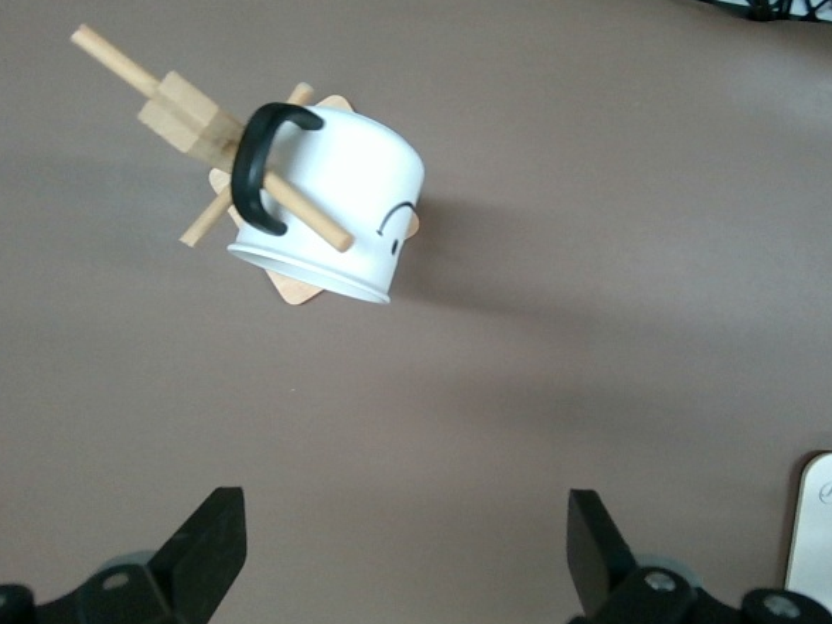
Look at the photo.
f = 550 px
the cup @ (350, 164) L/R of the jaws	left
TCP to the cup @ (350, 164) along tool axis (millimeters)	130
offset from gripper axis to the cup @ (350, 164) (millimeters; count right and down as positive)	-37, -127
